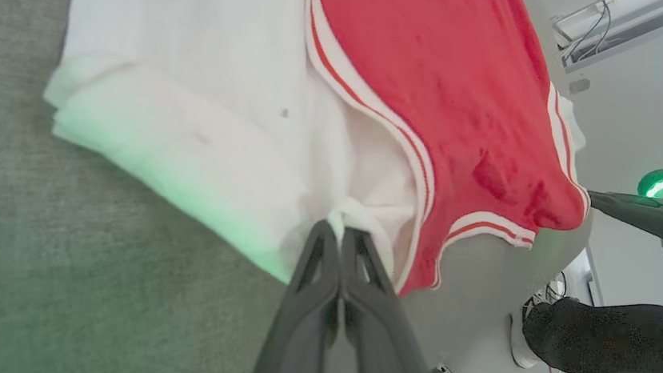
Prompt: Need depth of the spot at pixel column 485, row 215 from the camera.
Response: 26.1 cm

Prompt: For my depth test, please say which of the spot at pixel column 340, row 153 and the spot at pixel column 101, row 238 is the farther object.
Response: the spot at pixel column 340, row 153

Prompt: Measured from the camera, is the spot at pixel column 181, row 223 farther than the spot at pixel column 33, row 278? True or false?
Response: true

Prompt: Based on this photo, what's the distance between the spot at pixel column 340, row 153 and the spot at pixel column 33, row 278?
Response: 10.4 cm

Prompt: Is the spot at pixel column 204, row 80 at a shallower depth than the spot at pixel column 460, row 53? True or false?
Response: true

Prompt: The spot at pixel column 485, row 215 is how far from the spot at pixel column 460, row 53?
Response: 10.9 cm

